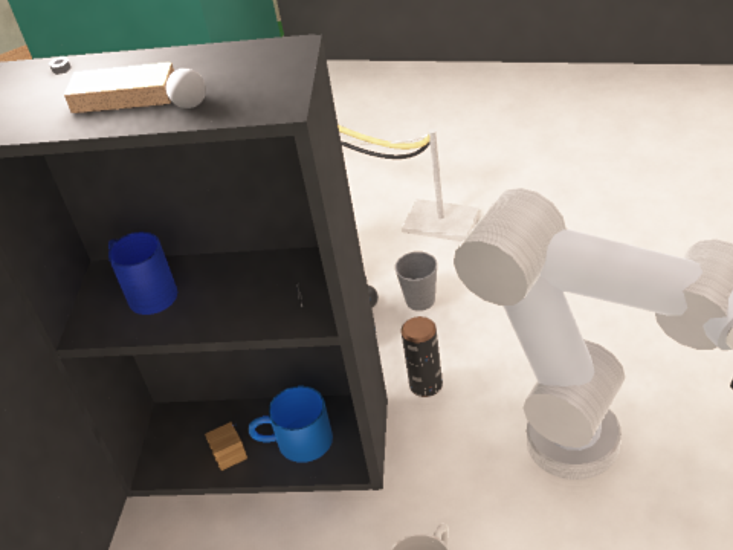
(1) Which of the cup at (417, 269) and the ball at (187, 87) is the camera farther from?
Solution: The cup
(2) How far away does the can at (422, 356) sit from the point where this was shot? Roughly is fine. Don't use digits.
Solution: One hundred forty-three centimetres
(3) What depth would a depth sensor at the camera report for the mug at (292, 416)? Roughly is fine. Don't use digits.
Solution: One hundred forty-seven centimetres
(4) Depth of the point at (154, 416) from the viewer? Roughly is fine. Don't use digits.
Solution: One hundred fifty-three centimetres
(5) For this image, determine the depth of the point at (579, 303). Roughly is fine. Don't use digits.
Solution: One hundred sixty-one centimetres
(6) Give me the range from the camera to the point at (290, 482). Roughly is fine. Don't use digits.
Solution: One hundred forty centimetres
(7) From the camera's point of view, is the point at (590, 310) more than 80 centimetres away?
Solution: Yes
